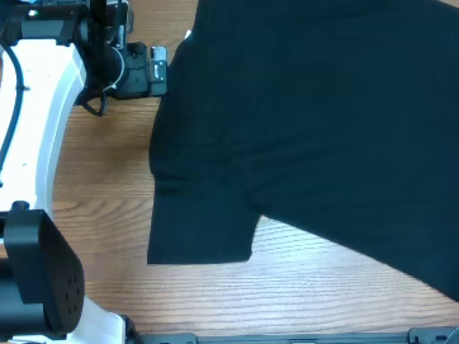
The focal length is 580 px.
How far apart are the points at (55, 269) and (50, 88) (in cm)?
15.7
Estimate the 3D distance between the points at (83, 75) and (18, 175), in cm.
14.2
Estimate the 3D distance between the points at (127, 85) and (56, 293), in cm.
33.2
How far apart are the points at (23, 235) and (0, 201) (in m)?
0.04
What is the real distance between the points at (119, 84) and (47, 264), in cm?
33.2
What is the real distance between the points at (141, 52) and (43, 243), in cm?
35.4
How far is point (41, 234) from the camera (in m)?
0.42
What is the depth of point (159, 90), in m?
0.74
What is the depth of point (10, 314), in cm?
44.8
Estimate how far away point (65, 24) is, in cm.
54.6
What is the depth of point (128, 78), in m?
0.73
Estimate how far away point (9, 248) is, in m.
0.42
